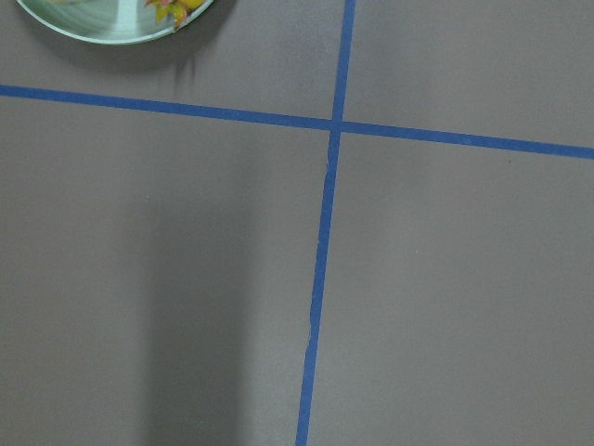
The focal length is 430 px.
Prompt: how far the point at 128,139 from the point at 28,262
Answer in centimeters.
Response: Around 14.7 centimeters.

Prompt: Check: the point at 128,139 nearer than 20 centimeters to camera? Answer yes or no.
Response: No.

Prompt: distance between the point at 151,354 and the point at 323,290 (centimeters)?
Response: Around 17.0 centimeters.

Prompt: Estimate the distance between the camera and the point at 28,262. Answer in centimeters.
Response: Around 39.8 centimeters.

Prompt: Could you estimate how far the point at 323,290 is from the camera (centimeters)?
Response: Around 40.0 centimeters.

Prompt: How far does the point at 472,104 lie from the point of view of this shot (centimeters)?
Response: Around 40.6 centimeters.

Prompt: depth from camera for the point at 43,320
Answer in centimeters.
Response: Around 39.6 centimeters.

